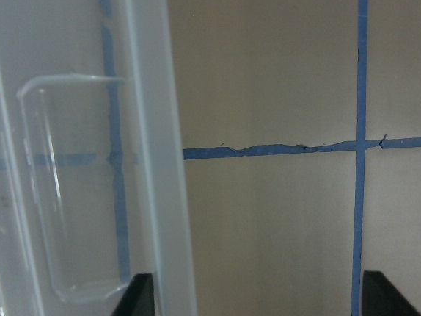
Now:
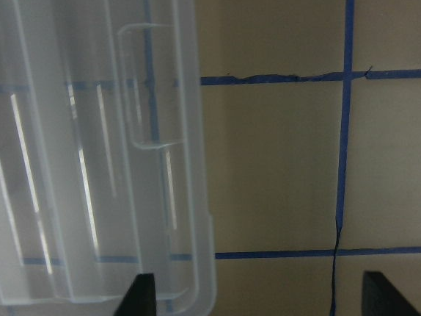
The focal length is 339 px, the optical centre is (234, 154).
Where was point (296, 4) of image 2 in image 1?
[304, 61]
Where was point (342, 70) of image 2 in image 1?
[354, 139]
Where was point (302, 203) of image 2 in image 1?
[312, 299]
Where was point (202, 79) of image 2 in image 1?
[187, 149]
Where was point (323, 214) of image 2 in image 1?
[336, 311]
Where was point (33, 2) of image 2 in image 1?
out of view
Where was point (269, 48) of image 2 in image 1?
[272, 113]
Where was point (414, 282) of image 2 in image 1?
out of view
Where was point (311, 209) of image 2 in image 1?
[322, 305]
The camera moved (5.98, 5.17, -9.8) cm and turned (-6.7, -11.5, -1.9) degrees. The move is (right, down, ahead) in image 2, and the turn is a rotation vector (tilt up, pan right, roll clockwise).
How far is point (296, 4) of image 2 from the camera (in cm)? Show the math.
Match in image 1: (304, 61)
Lens distortion: small
Corrected for the turn = (304, 61) rotated by (6.7, 11.5, 1.9) degrees = (388, 12)
Shift in x = 388 − 296 = 92 px
Pixels from centre = 388 − 234 = 154 px
Depth = (focal length × move right − pixels from centre × move ahead) ÷ shift = (339 × 5.98 − 154 × (-9.8)) ÷ 92 = (2027.22 − (-1509.2)) ÷ 92 = 3536.42 ÷ 92 = 38.4 cm
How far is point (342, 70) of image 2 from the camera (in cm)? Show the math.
Match in image 1: (354, 139)
Lens distortion: small
Corrected for the turn = (354, 139) rotated by (6.7, 11.5, 1.9) degrees = (441, 101)
Shift in x = 441 − 342 = 99 px
Pixels from centre = 441 − 234 = 207 px
Depth = (focal length × move right − pixels from centre × move ahead) ÷ shift = (339 × 5.98 − 207 × (-9.8)) ÷ 99 = (2027.22 − (-2028.6)) ÷ 99 = 4055.82 ÷ 99 = 41.0 cm
